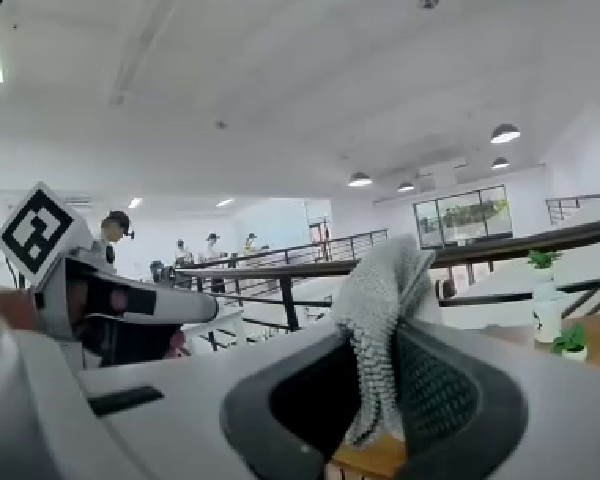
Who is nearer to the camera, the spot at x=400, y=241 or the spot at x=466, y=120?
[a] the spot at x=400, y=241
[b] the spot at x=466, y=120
a
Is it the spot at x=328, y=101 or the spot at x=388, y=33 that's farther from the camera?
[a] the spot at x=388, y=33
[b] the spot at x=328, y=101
b
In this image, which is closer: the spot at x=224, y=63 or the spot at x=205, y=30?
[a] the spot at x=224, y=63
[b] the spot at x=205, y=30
b
